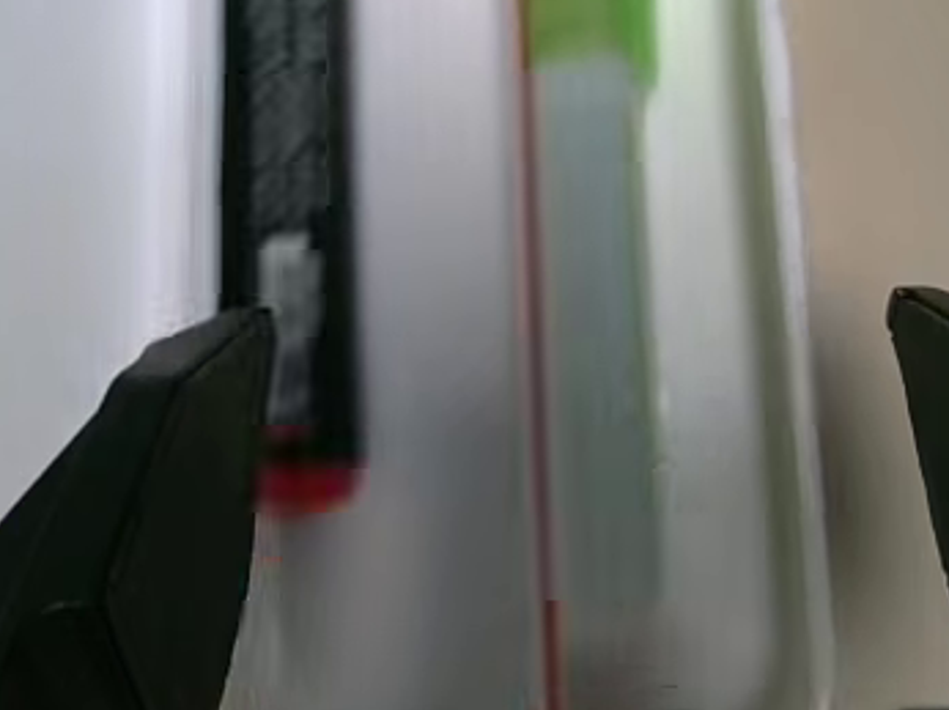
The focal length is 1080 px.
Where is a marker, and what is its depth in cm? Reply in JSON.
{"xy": [286, 89], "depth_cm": 16.3}
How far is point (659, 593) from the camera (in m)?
0.155
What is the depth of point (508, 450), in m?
0.162
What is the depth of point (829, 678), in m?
0.150
